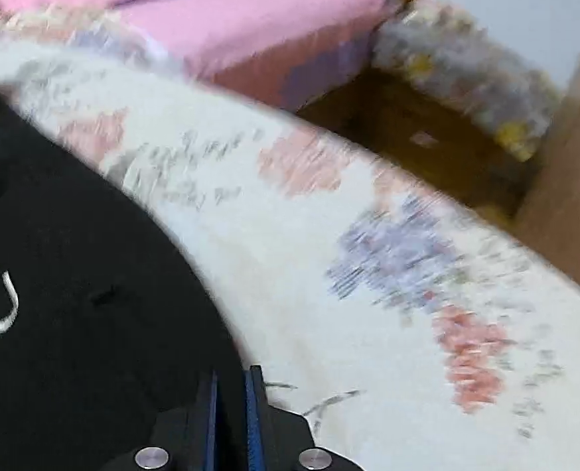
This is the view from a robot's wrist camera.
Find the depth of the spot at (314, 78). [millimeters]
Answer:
933 millimeters.
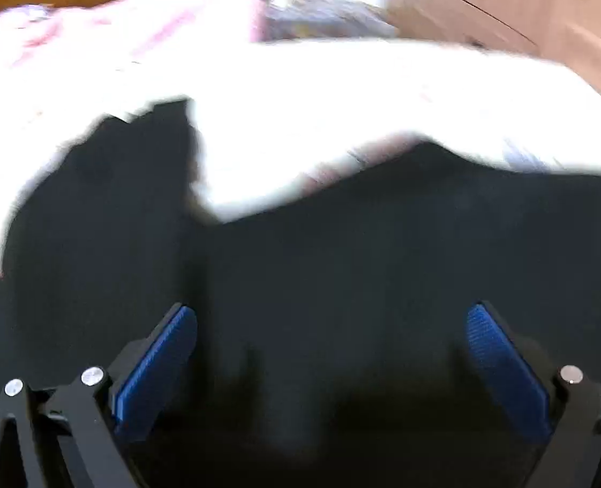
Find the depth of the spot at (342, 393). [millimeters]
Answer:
156 millimeters.
